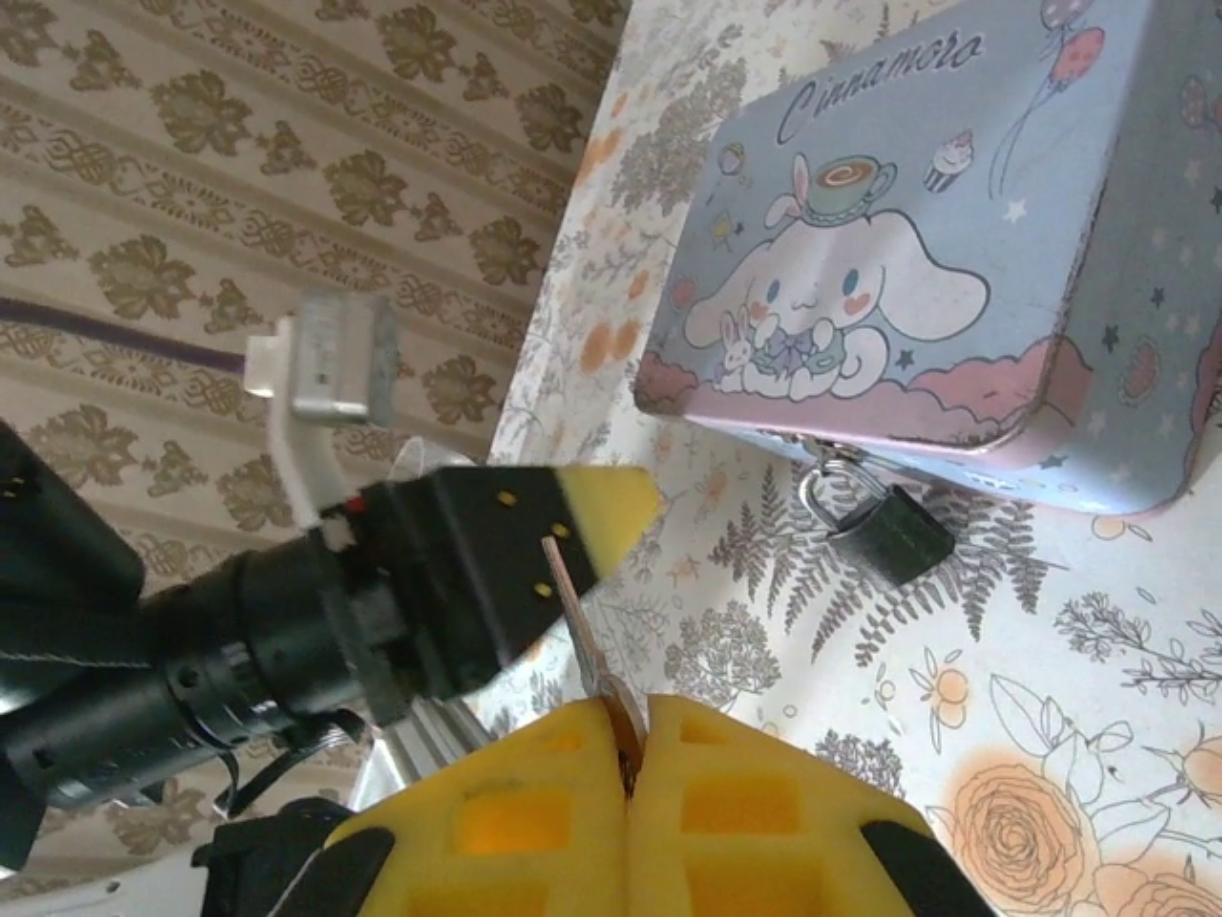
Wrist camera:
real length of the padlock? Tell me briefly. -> Measured end to end, the padlock is approximately 5 cm.
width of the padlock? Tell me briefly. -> Measured across, the padlock comes to 3 cm.
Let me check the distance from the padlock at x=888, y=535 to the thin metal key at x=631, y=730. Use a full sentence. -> The vector from the padlock at x=888, y=535 to the thin metal key at x=631, y=730 has a length of 18 cm.
